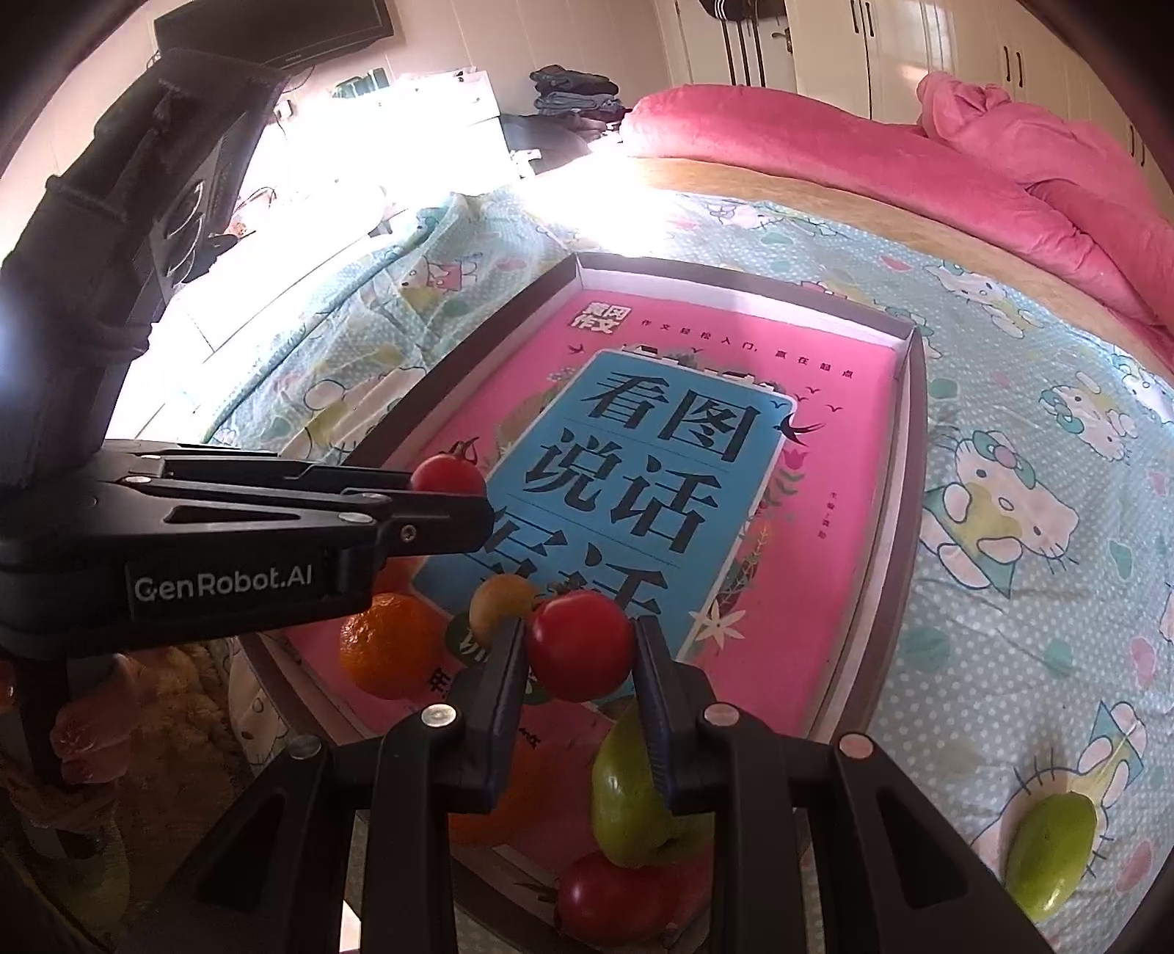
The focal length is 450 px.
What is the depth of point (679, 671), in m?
0.093
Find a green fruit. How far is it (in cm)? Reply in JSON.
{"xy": [634, 803], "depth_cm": 8.8}
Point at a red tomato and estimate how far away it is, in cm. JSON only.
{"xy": [613, 899], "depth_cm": 8.4}
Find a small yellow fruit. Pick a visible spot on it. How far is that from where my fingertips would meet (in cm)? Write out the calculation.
Where the fingertips would meet: pixel (585, 637), depth ≈ 12.9 cm
Small yellow fruit: pixel (499, 599), depth ≈ 14.4 cm
Ahead = object depth − fingertip depth = 14.4 − 12.9 = 1.5 cm
Right of the fingertips ≈ -2.8 cm
Down from the fingertips ≈ -0.9 cm
Straight-line distance = √(ahead² + right² + down²) = √(1.5² + (-2.8)² + (-0.9)²) = 3.3 cm
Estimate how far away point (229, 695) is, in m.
0.173
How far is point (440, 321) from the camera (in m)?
0.310
